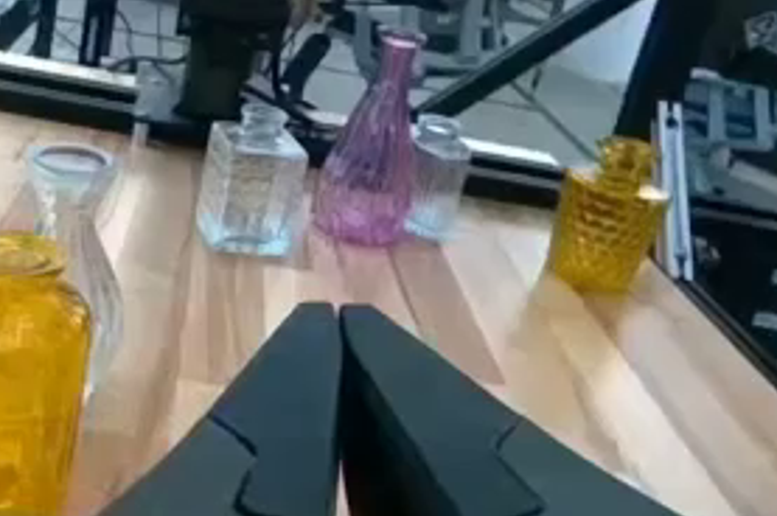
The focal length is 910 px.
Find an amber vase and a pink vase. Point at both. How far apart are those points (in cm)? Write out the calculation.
Amber vase: at (7, 318), depth ≈ 30.2 cm
Pink vase: at (366, 175), depth ≈ 62.3 cm
Gap in the image plane ≈ 16.4 cm
Depth gap = 62.3 - 30.2 = 32.1 cm
Distance = √(gap in the image plane² + depth gap²) = √(16.4² + 32.1²) = 36.0 cm
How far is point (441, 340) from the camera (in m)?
0.524
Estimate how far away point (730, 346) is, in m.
0.596
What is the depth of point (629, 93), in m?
0.762
